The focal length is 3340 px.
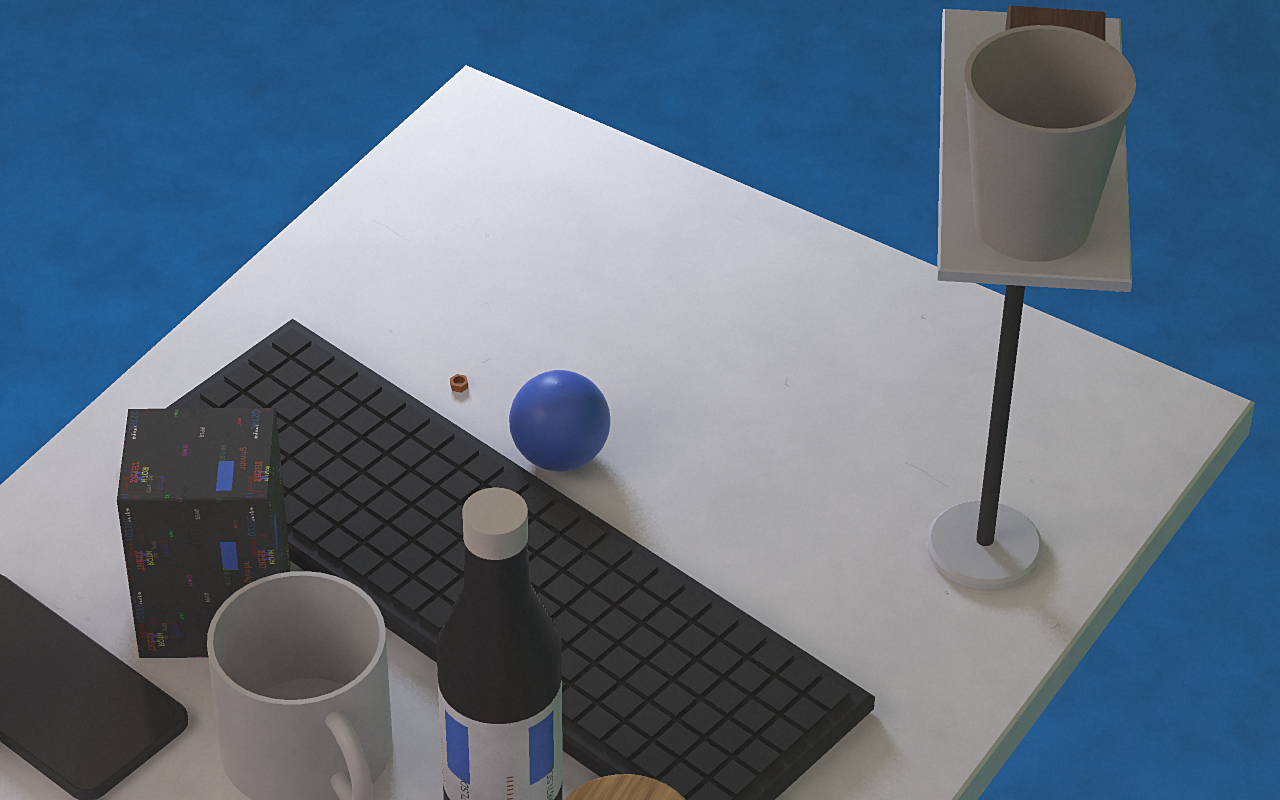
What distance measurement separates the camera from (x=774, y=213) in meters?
2.038

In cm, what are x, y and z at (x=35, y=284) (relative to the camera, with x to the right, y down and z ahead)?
(-54.5, -10.4, 301.0)

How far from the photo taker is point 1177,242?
3.068 meters

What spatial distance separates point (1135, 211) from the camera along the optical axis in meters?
3.098

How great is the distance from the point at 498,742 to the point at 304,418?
33.9 centimetres

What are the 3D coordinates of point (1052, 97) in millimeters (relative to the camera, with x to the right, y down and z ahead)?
(194, -143, 1573)

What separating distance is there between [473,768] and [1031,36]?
17.41 inches

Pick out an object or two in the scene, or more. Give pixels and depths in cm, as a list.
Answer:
- cup (1037, 166): 151.7 cm
- nut (459, 380): 192.8 cm

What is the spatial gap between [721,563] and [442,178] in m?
0.362

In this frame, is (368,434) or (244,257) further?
(244,257)

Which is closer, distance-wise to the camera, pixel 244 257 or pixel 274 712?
pixel 274 712

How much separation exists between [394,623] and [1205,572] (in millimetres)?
1159

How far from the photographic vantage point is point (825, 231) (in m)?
2.027

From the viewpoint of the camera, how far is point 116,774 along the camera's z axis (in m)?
1.709

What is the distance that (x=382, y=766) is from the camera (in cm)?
171.8

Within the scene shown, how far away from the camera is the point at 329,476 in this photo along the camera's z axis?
1850mm

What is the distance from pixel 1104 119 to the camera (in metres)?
1.505

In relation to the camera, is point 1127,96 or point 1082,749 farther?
point 1082,749
